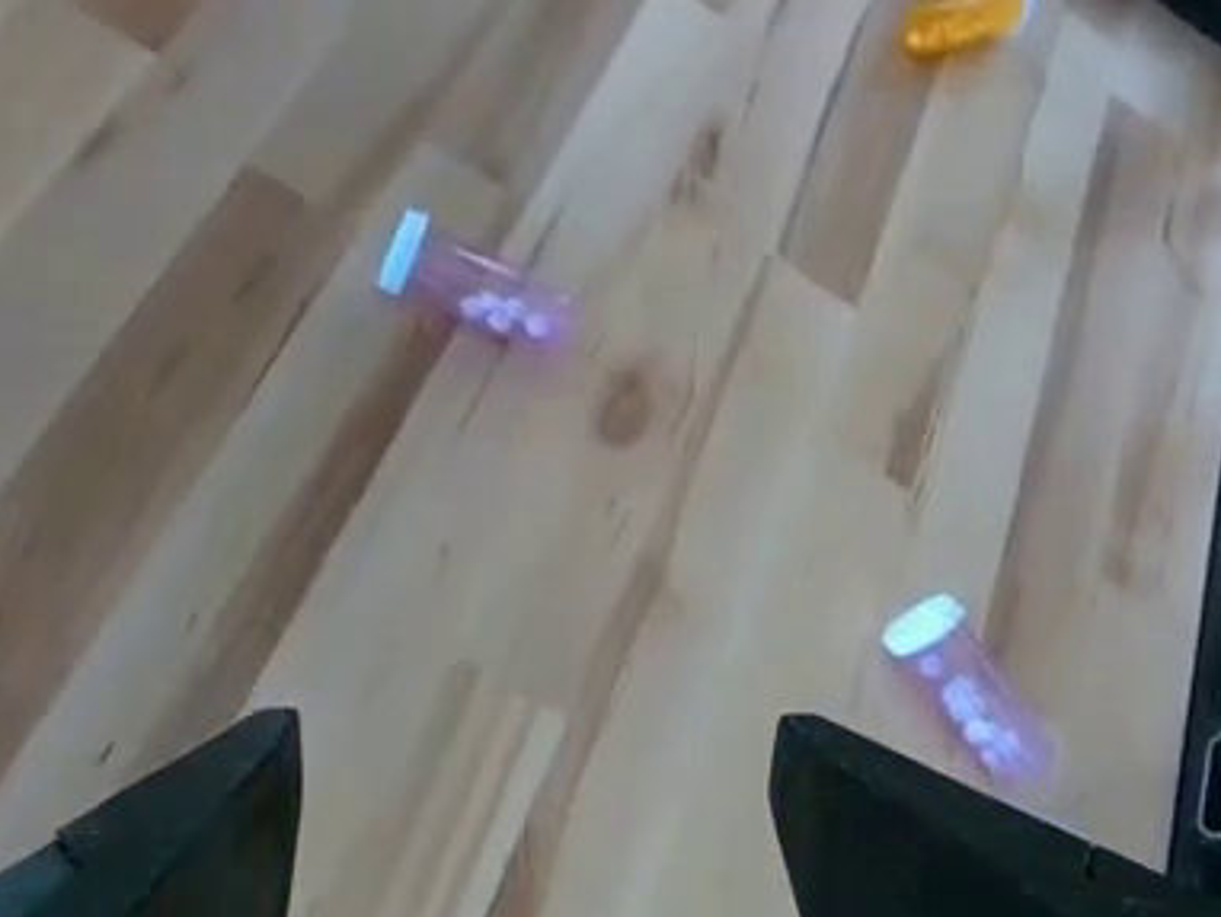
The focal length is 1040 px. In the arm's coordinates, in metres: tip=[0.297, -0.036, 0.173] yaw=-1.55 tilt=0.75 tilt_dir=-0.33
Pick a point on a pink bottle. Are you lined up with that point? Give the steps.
Pink bottle: pixel (439, 273)
Going straight down, the gripper lands at: (293, 884)
Gap right in the picture ≈ 0.038 m
Gap up in the picture ≈ 0.200 m
Picture right, in the arm's axes = (cos(yaw), sin(yaw)) = (cos(-1.55), sin(-1.55)) = (0.021, -1.000)
Picture up, in the arm's axes = (-sin(yaw), cos(yaw)) = (1.000, 0.021)
Move = gap right · picture right + gap up · picture up = 0.038 · (0.021, -1.000) + 0.200 · (1.000, 0.021) = (0.201, -0.034) m
Target = tip + move = (0.297, -0.036) + (0.201, -0.034) = (0.498, -0.070) m
Length of the move = √(0.201² + (-0.034)²) = 0.204 m
Lined up (within 0.02 m)? 0.204 ≥ 0.02, so no
